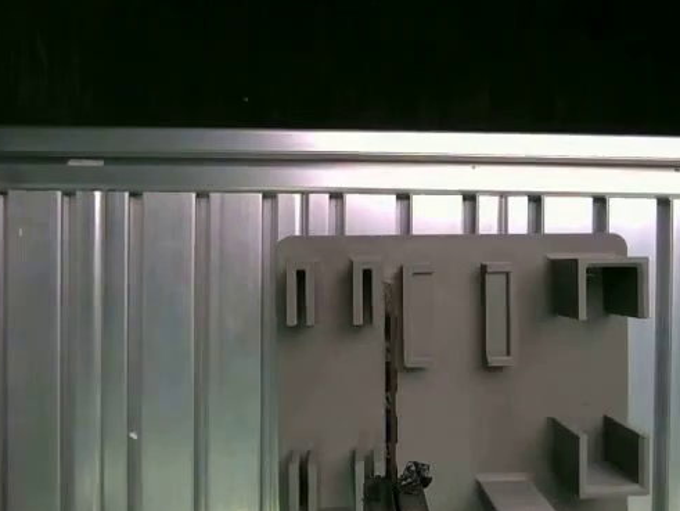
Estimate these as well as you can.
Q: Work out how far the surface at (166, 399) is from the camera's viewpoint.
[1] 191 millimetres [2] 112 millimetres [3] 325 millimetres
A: [3] 325 millimetres
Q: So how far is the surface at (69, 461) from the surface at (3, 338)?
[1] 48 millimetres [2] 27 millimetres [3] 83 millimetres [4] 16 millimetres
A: [3] 83 millimetres
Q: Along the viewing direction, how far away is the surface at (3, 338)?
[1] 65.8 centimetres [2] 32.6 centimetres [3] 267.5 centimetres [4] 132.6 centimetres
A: [2] 32.6 centimetres
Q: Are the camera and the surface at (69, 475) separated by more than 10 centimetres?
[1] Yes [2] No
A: [1] Yes
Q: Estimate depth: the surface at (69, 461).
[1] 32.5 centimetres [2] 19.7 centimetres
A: [1] 32.5 centimetres
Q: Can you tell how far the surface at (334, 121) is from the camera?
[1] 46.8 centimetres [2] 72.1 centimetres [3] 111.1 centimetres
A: [3] 111.1 centimetres
